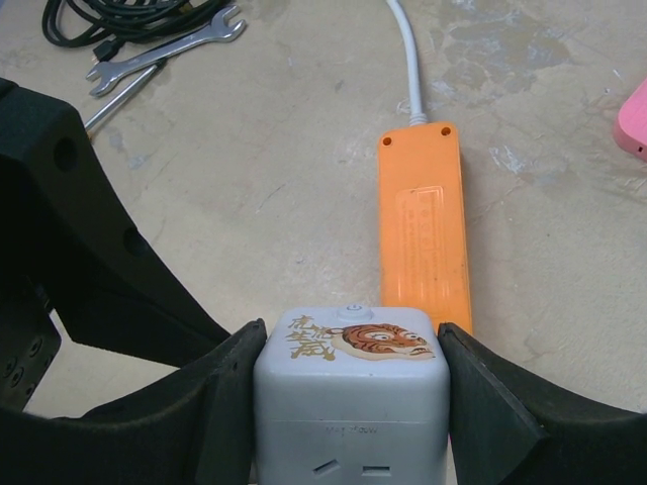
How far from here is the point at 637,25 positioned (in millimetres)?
259

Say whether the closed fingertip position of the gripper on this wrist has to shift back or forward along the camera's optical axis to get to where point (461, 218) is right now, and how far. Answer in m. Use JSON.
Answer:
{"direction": "forward", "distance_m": 0.091}

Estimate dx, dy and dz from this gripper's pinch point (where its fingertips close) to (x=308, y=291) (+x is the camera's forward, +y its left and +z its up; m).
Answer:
(0.152, 0.020, -0.005)

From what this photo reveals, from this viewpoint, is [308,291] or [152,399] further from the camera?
[308,291]

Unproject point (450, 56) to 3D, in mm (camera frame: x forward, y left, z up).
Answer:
(304, -90, 131)

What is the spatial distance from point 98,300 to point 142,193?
268 mm

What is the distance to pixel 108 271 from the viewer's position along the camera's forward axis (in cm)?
12.2

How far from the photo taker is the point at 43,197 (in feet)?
0.333

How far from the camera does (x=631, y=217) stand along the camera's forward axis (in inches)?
9.19

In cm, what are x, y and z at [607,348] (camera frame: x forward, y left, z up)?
(22.2, -15.3, -5.7)

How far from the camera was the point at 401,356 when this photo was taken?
0.402 ft

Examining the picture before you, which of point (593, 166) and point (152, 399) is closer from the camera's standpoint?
point (152, 399)

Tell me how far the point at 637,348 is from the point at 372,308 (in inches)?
6.42

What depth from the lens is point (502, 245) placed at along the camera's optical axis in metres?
0.257

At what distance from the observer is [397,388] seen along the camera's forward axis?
116 mm

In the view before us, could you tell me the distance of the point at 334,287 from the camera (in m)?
0.293

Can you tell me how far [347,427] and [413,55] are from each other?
10.57 inches

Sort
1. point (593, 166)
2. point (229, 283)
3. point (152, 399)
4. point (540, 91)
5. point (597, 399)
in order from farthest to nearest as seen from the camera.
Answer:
point (229, 283) > point (540, 91) > point (593, 166) > point (597, 399) > point (152, 399)

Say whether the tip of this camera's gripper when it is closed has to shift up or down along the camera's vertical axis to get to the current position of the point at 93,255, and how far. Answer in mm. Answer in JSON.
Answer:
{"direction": "up", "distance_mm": 25}

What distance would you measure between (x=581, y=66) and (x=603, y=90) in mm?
22

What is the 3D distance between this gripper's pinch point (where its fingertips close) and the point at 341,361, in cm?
2.7

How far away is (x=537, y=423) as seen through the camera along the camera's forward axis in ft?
0.201

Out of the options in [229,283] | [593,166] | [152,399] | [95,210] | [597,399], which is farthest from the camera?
[229,283]

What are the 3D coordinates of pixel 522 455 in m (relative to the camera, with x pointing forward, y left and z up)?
(0.066, -0.031, -0.034)

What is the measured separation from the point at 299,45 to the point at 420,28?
98 millimetres

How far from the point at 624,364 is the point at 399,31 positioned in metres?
0.267

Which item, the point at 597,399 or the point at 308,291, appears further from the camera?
the point at 308,291
